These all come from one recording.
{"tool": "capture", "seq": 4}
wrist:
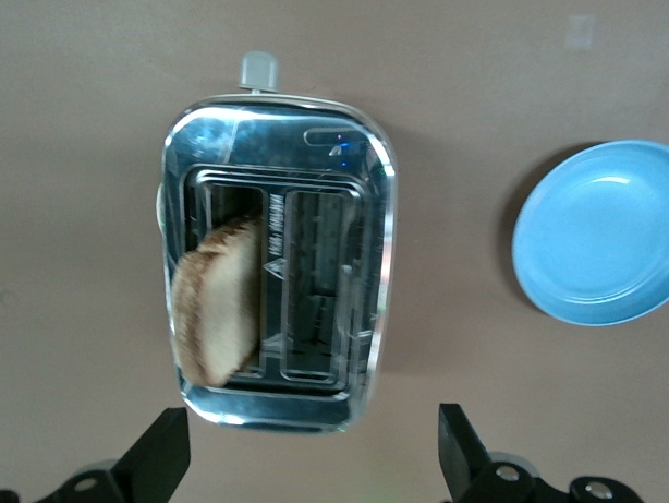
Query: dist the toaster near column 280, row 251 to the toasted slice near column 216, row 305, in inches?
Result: 2.1 inches
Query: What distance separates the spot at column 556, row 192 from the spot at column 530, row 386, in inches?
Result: 9.5 inches
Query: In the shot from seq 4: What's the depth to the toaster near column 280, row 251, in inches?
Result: 11.0 inches
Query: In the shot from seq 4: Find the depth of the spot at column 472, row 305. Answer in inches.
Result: 18.9 inches
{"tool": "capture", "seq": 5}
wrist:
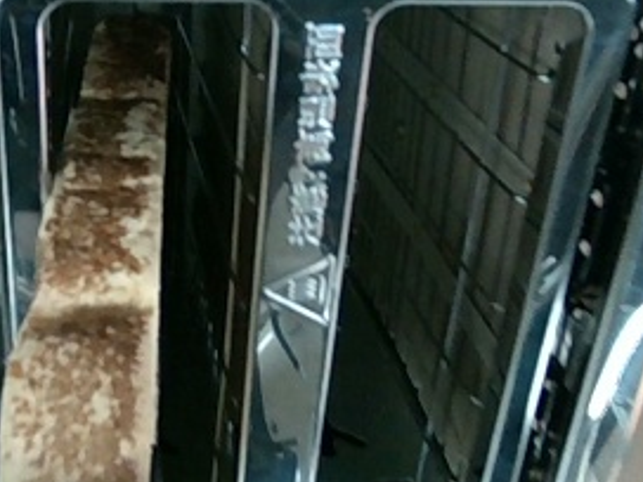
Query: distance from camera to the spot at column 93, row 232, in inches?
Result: 5.7 inches
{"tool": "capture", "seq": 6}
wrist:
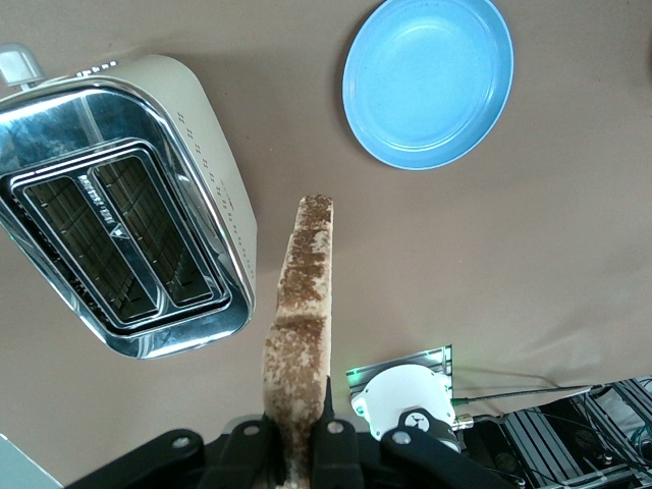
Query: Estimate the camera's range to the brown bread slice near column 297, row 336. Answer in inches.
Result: 5.0 inches
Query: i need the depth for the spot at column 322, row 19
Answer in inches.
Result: 16.2 inches
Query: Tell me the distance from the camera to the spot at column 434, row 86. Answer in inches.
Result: 18.1 inches
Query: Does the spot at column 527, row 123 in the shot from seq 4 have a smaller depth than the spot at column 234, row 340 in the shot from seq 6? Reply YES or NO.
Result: YES
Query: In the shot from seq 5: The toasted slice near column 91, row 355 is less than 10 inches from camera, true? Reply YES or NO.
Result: YES
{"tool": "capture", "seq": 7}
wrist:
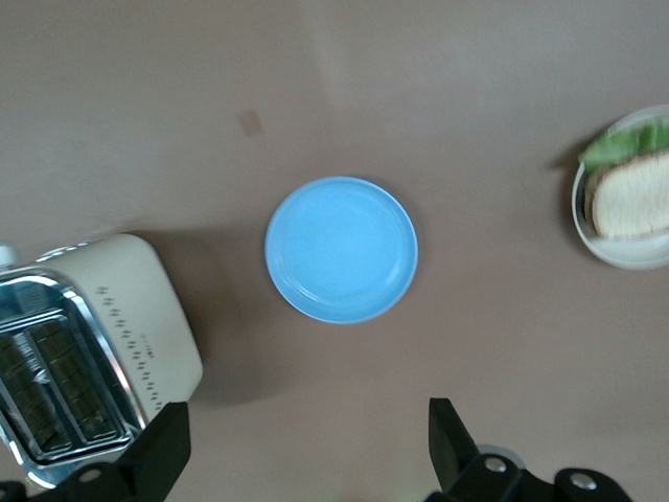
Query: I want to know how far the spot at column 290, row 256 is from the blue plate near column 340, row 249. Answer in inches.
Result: 2.7 inches
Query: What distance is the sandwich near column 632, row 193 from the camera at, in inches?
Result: 20.0 inches
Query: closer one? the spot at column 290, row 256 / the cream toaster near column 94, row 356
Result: the cream toaster near column 94, row 356
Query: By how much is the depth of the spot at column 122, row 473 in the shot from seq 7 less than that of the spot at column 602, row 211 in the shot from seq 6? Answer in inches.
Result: 19.4 inches
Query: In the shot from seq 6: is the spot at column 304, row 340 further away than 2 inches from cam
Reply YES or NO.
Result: YES
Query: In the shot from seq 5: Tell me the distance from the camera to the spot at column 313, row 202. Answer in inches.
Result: 6.3 inches
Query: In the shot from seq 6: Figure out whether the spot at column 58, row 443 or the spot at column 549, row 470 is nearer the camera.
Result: the spot at column 58, row 443
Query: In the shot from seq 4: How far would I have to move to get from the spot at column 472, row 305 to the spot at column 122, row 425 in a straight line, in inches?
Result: 18.8 inches
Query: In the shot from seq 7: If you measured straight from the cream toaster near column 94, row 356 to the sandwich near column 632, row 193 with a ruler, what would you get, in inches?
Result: 25.6 inches
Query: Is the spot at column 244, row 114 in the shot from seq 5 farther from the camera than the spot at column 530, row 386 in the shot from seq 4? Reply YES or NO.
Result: NO
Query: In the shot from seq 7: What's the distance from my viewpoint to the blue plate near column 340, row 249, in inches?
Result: 21.5 inches
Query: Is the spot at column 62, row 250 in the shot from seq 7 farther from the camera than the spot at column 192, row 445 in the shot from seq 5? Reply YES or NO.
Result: YES
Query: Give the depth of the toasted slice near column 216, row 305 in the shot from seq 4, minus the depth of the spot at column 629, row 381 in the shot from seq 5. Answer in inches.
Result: 2.4 inches
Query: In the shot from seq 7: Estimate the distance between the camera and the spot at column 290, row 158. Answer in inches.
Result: 20.5 inches
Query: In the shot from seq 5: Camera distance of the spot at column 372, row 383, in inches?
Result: 9.4 inches
